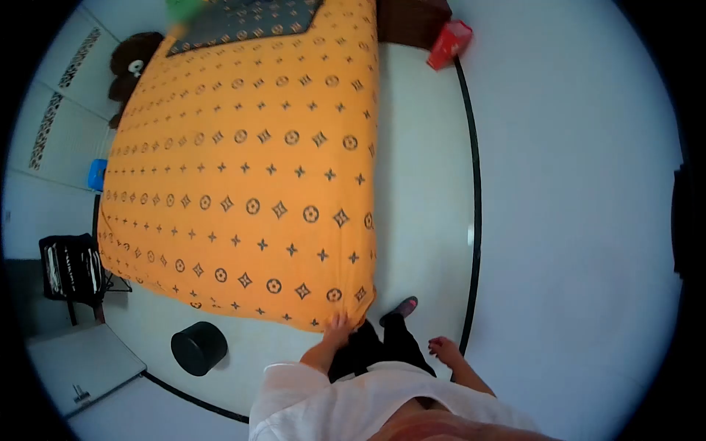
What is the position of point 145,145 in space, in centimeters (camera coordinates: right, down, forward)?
(-98.7, -37.4, 73.2)

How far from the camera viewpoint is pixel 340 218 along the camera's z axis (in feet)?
2.351

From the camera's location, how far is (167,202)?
723mm

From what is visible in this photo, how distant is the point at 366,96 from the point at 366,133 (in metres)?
0.163

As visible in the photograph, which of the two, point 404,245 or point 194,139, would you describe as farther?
point 404,245

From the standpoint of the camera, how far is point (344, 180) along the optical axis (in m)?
0.722

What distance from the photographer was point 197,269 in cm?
69.8

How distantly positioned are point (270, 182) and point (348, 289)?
1.469ft

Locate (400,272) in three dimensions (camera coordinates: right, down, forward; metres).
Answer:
(0.322, 0.301, 1.274)

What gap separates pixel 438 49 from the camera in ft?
3.474

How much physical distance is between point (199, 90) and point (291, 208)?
28.50 inches

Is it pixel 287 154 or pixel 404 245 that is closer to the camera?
pixel 287 154

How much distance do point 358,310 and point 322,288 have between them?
0.164m

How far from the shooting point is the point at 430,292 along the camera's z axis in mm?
1247

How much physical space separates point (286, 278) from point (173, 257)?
1.607 ft

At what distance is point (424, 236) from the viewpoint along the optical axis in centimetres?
127.6

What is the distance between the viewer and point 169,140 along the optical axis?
2.414 ft

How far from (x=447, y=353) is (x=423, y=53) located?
1844 mm

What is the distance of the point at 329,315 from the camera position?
723mm

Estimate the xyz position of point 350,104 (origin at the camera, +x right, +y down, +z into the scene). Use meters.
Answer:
(0.020, -0.417, 0.732)

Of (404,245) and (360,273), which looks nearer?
(360,273)
